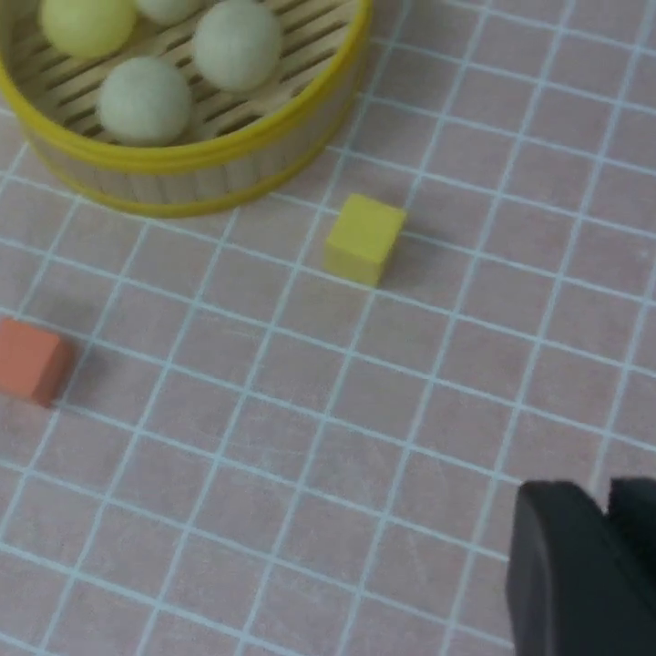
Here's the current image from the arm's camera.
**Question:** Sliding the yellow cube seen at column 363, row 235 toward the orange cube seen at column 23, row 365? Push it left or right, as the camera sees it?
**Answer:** left

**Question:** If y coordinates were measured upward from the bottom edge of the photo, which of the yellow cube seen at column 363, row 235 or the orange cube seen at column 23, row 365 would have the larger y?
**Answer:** the yellow cube

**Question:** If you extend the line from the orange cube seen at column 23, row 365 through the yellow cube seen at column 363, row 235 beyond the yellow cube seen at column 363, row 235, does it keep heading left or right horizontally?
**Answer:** right

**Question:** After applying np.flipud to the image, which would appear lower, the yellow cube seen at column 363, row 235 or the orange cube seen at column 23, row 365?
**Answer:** the yellow cube

